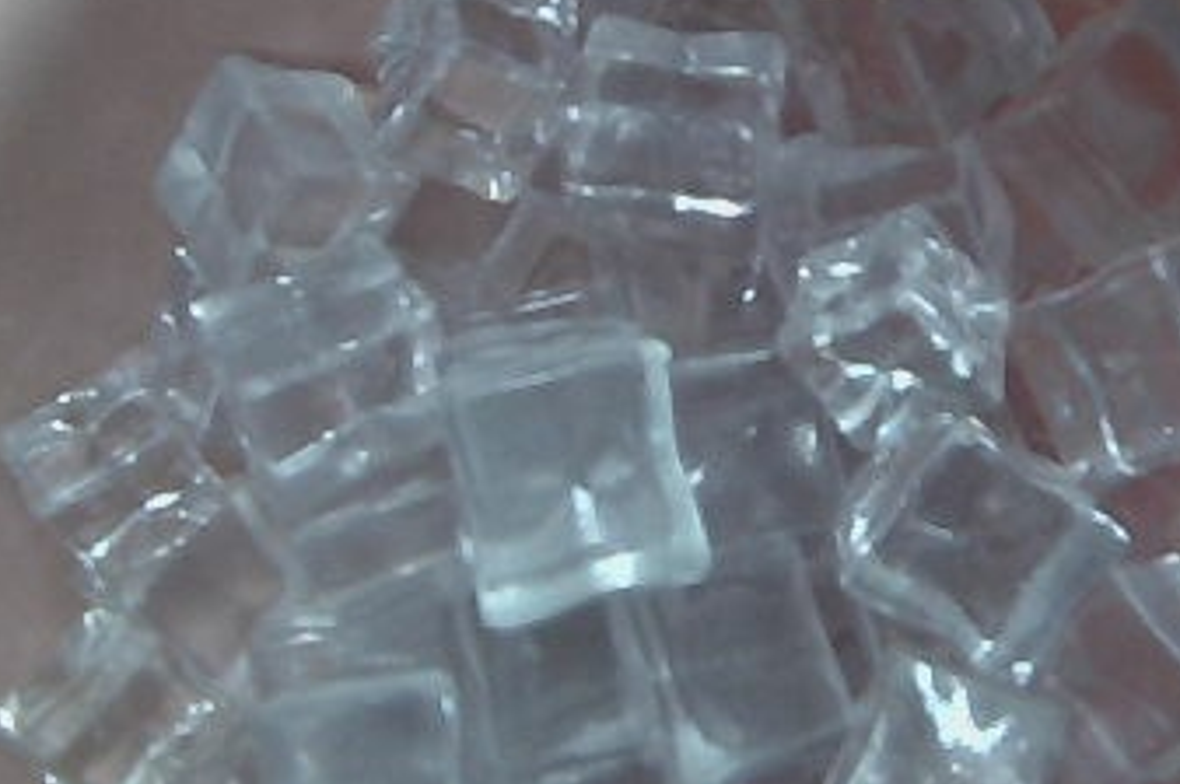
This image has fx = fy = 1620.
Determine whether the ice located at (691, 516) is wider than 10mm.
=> yes
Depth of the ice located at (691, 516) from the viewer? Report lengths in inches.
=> 7.3in
